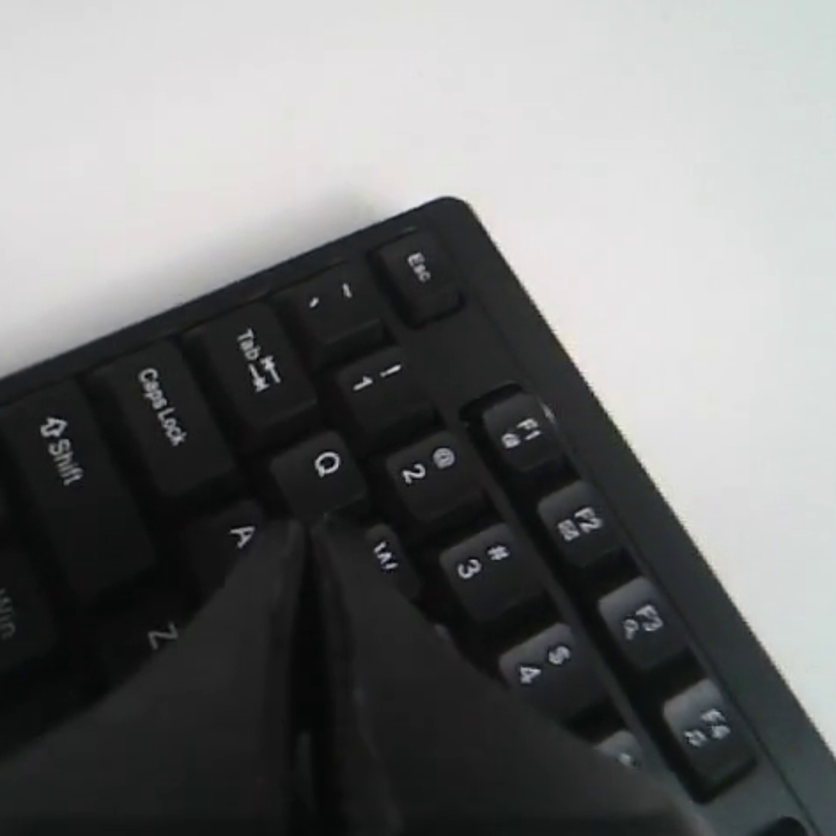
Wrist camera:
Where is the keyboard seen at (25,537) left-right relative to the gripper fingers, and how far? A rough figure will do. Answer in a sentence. The lateral shift required before the jaws line up with the keyboard seen at (25,537) is 5 cm to the left.
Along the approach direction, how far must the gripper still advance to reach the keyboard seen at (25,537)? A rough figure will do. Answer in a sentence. In the gripper's forward direction, the gap from the tips to the keyboard seen at (25,537) measures 3 cm.
